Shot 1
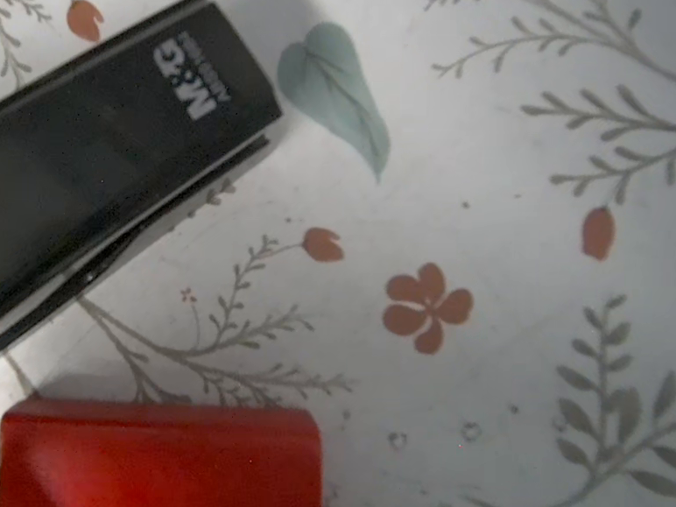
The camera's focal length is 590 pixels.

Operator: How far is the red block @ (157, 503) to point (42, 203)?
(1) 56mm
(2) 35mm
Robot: 1
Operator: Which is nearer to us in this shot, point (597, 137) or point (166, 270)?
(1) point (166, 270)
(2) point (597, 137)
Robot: 1
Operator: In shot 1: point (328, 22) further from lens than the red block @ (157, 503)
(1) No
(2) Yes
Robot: 2
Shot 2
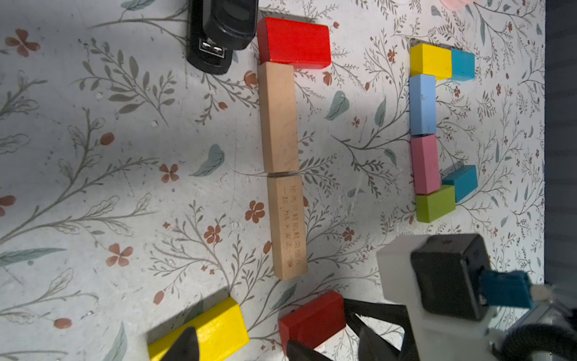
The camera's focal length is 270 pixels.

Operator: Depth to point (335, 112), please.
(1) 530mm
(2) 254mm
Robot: 2
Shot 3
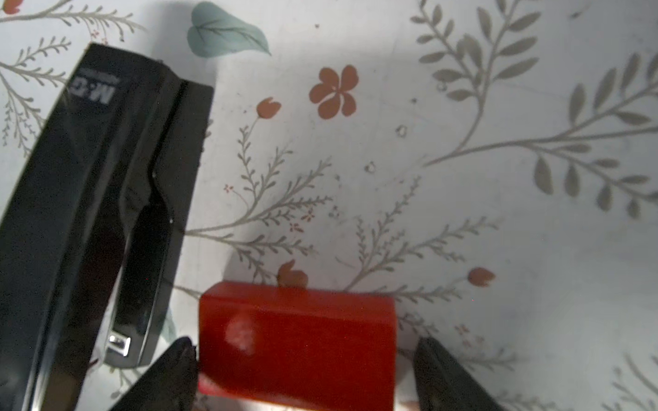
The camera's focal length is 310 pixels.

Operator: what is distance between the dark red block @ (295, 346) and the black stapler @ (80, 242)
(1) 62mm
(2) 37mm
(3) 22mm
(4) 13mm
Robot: 1
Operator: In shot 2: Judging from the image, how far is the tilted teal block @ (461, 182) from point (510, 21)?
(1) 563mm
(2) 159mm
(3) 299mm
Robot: 3
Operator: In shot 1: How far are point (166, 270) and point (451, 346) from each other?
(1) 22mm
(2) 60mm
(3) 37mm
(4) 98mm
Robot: 2
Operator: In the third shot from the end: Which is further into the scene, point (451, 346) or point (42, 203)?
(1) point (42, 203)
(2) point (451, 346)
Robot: 2
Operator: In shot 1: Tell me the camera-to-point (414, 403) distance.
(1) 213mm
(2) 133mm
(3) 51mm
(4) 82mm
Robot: 2
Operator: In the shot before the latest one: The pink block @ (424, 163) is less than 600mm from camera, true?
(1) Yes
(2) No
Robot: 1
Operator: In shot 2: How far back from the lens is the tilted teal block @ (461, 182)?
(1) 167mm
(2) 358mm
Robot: 2
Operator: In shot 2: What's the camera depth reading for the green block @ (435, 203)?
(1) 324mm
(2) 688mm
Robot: 1
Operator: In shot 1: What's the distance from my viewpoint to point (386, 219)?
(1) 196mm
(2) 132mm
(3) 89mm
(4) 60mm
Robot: 2
